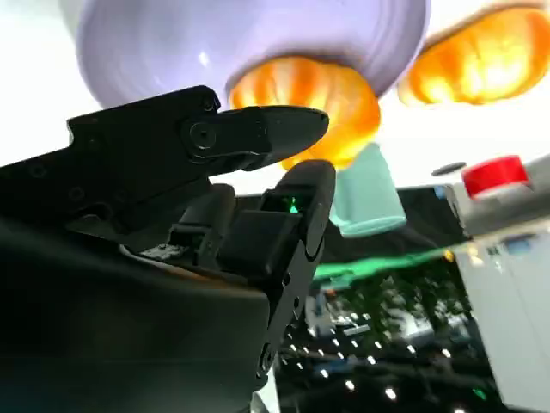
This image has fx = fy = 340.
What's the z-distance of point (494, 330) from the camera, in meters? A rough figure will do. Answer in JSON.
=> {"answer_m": 2.16}
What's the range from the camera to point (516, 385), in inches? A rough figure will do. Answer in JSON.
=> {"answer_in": 82}
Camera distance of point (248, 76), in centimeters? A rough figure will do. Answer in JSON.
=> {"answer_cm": 23}
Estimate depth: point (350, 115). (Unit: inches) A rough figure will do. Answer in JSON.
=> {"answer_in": 9}
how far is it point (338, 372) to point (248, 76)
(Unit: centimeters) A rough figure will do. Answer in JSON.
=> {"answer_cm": 449}
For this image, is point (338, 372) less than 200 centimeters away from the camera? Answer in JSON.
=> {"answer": false}
